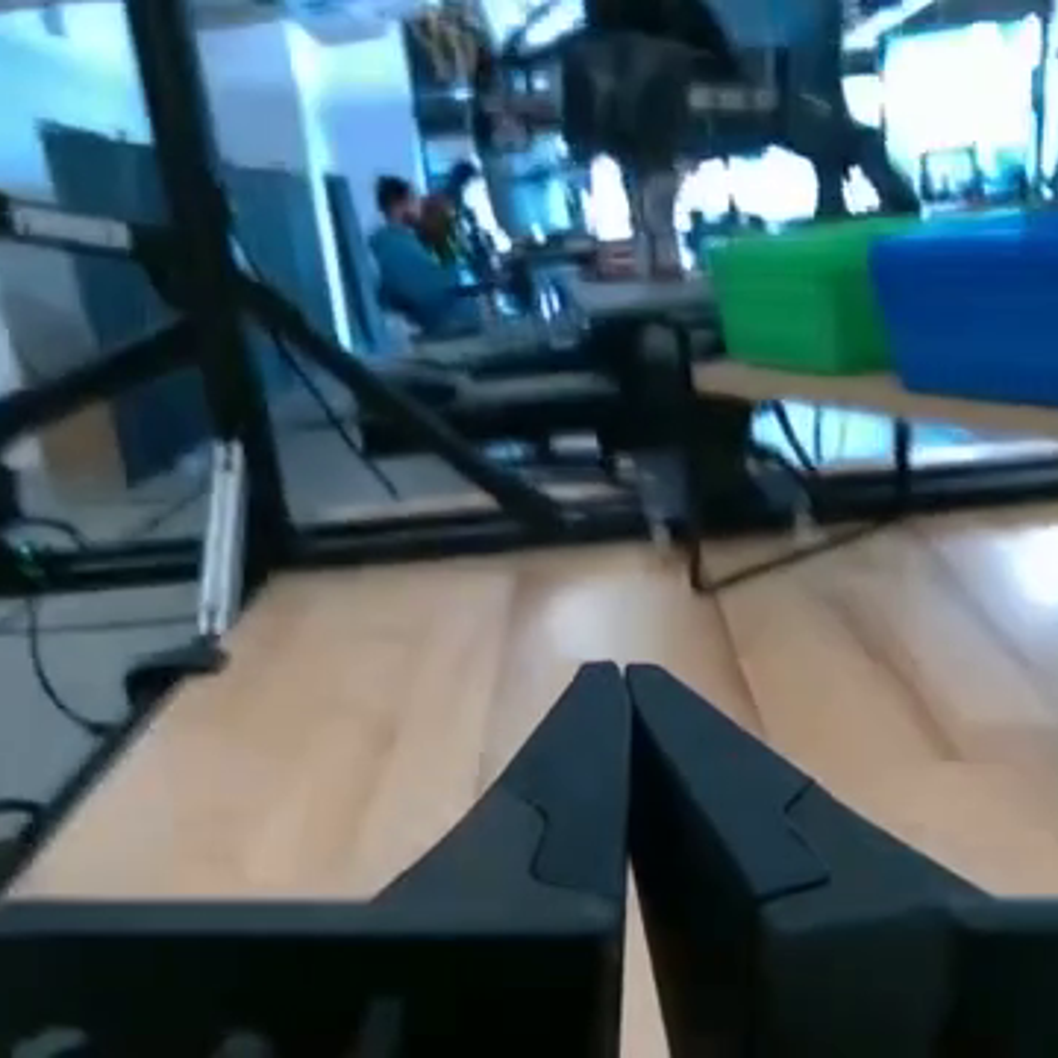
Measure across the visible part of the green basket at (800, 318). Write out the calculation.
Real size ≈ 7.4 cm
Opposite edges: (814, 227), (814, 371)
Size in the image = 371 - 227 = 144 px
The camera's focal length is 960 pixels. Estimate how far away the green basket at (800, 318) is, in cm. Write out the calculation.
Distance = focal length · real size / size in the image = 960 · 7.4 / 144 = 49.3 cm
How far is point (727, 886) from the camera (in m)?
0.068
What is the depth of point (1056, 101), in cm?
367.2
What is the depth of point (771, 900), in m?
0.060
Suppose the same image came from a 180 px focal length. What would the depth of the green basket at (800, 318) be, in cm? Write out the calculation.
Distance = focal length · real size / size in the image = 180 · 7.4 / 144 = 9.2 cm
